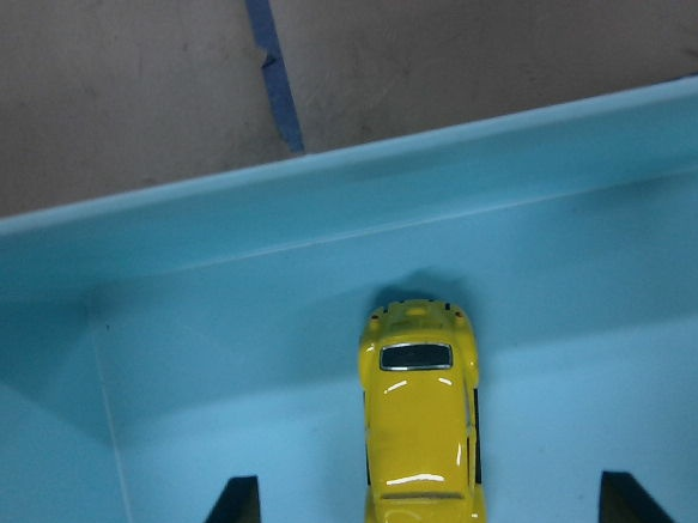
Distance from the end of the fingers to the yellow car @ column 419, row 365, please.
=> 0.049 meters
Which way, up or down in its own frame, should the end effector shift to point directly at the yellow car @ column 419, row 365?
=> up
